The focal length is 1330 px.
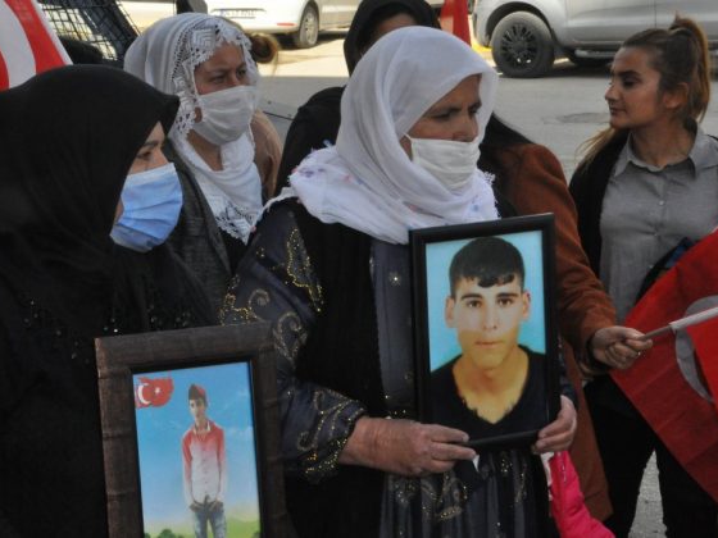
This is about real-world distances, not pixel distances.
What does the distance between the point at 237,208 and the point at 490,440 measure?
1.44 metres

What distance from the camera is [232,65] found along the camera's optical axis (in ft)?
12.5

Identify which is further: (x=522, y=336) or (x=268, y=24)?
(x=268, y=24)

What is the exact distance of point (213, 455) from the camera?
2.08 meters

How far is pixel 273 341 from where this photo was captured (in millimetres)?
2356

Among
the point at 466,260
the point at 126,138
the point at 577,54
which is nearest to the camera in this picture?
the point at 126,138

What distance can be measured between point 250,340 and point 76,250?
303 millimetres

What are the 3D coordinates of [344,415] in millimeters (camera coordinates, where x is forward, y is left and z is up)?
(2498, 28, -275)

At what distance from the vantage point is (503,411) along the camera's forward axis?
8.30 ft

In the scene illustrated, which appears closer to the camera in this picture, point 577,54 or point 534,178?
point 534,178

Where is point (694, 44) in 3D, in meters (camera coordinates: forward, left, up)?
(4.08, -1.02, 0.68)

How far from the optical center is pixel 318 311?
255 cm

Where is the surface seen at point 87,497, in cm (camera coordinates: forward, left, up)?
(204, 42, -35)

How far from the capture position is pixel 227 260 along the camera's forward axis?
11.0ft

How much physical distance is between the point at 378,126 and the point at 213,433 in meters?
0.78

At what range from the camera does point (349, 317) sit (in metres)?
2.55

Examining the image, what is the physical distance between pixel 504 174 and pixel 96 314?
1549mm

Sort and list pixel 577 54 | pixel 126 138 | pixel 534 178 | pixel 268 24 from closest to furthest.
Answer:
pixel 126 138
pixel 534 178
pixel 577 54
pixel 268 24

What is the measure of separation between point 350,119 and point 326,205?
216mm

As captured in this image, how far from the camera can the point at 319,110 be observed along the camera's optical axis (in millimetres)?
3914

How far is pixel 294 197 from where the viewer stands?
8.56 feet

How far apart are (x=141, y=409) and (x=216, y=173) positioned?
5.84 feet

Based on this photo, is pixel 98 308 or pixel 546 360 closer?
pixel 98 308
